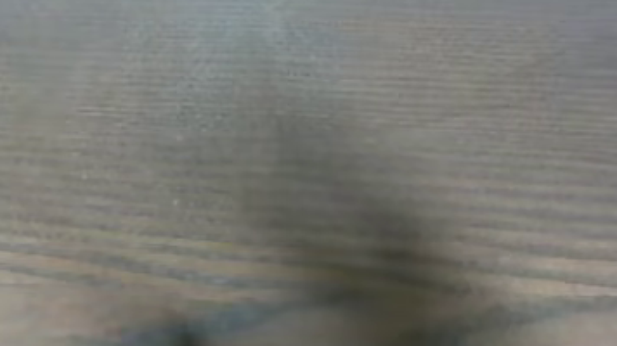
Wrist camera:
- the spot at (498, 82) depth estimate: 25.9 centimeters
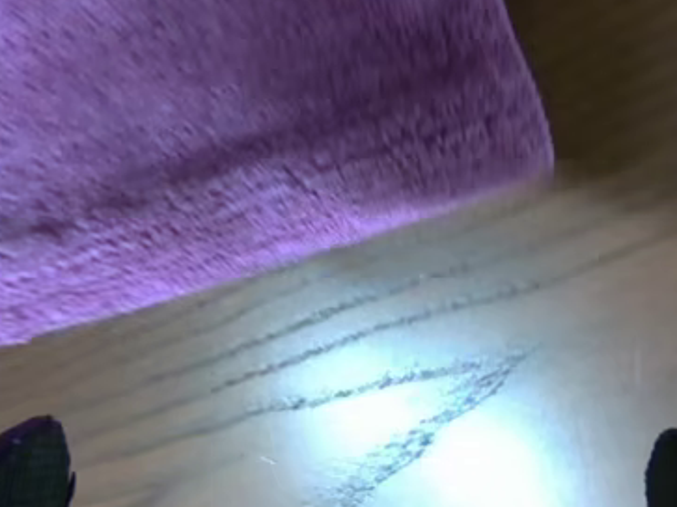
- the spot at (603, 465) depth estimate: 15.3 centimeters
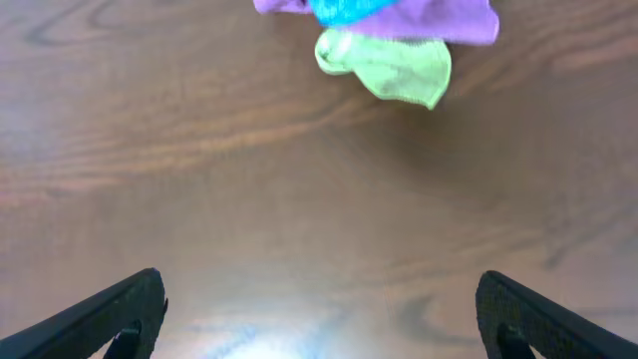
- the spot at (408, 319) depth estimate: 28.3 centimeters
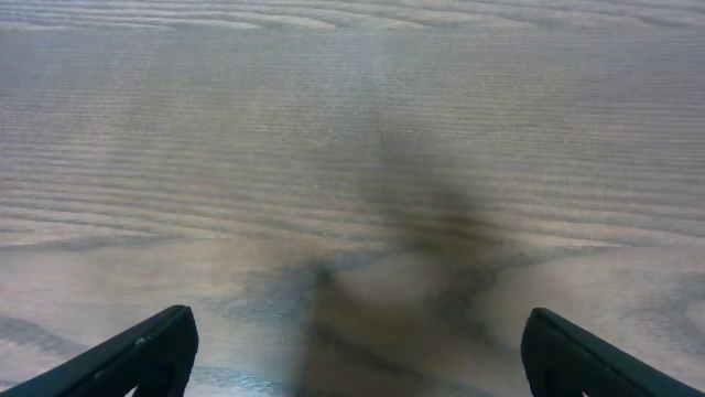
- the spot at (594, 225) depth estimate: 20.3 centimeters
